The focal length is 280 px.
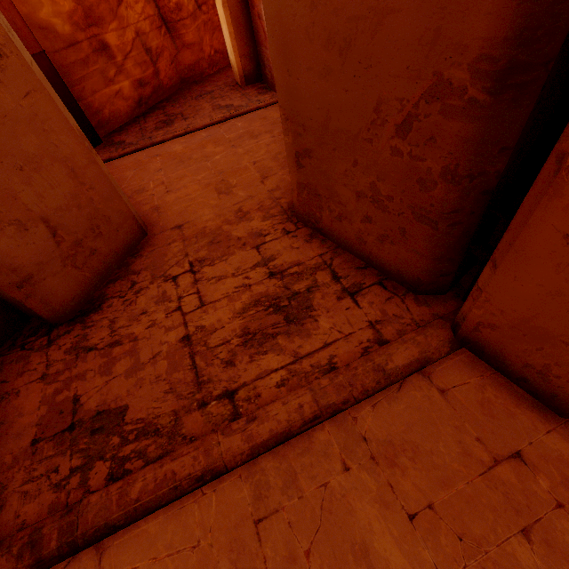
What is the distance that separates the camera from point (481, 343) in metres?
2.43

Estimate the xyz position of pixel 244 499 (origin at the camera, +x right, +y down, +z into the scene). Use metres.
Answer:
(-0.31, 1.65, 2.19)

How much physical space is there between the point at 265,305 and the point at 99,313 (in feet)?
7.14

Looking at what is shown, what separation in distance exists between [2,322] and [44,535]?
8.32ft

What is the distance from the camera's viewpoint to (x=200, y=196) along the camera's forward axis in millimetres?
4980

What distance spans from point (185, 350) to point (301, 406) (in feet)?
4.62

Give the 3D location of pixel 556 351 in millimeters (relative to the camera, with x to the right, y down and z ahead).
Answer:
(1831, 451, 1912)

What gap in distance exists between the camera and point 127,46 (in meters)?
7.45

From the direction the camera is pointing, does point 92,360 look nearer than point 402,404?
No

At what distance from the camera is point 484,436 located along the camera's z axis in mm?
2191

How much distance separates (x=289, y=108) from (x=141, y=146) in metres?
5.30

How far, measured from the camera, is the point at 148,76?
8.21 meters

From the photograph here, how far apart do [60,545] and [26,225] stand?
2941 mm

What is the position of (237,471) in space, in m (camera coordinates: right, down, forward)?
(-0.38, 1.52, 2.31)

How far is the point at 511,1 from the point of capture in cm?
132

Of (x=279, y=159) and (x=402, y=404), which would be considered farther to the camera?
(x=279, y=159)

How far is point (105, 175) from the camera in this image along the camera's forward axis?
12.2 ft

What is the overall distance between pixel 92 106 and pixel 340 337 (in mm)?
8557

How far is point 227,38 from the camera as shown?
7945mm

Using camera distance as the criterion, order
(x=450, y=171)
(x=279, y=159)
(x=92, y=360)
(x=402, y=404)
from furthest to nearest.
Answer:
(x=279, y=159), (x=92, y=360), (x=402, y=404), (x=450, y=171)

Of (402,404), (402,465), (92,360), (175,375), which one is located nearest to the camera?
(402,465)

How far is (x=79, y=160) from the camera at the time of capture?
3404 mm

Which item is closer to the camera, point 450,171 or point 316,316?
point 450,171
